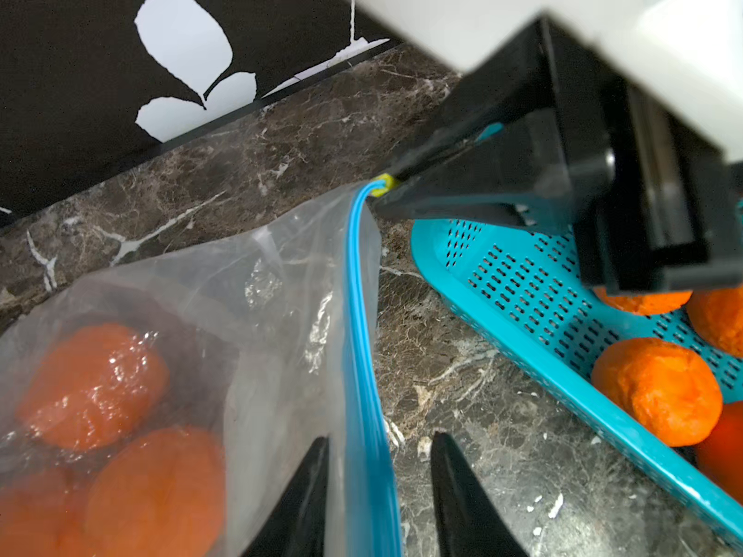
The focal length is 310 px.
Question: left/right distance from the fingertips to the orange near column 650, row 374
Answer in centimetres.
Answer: Right 18.6 centimetres

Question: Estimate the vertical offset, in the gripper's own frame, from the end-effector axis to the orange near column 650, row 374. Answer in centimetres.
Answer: Down 6.7 centimetres

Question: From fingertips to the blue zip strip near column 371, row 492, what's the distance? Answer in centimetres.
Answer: 1.6 centimetres

